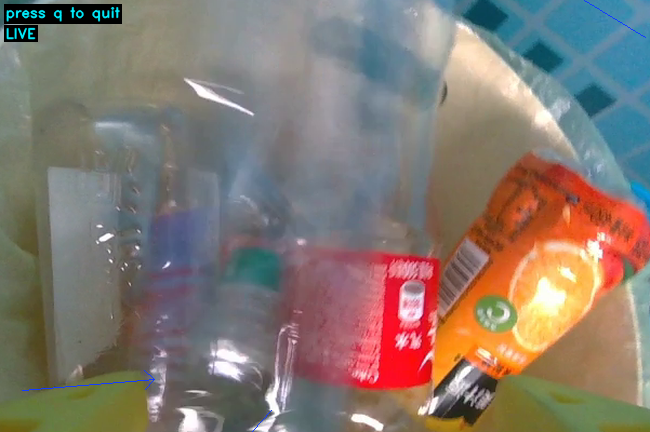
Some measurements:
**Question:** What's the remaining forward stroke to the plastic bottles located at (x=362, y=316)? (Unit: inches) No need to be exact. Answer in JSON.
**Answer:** {"estimate_in": 2}

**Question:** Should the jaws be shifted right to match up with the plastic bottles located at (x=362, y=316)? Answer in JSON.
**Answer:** {"estimate": true}

